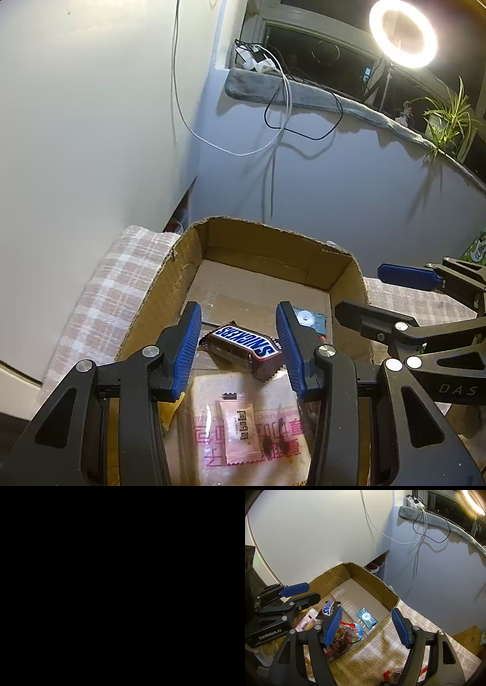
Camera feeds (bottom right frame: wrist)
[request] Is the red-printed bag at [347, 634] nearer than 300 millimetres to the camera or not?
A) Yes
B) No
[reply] A)
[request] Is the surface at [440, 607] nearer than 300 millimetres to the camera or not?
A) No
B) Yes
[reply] A)
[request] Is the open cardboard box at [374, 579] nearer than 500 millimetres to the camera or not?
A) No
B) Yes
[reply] B)
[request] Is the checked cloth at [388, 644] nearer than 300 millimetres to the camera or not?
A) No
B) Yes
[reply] B)
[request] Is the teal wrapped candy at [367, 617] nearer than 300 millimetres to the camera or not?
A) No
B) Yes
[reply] B)
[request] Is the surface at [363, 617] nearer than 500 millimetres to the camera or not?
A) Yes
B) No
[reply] A)
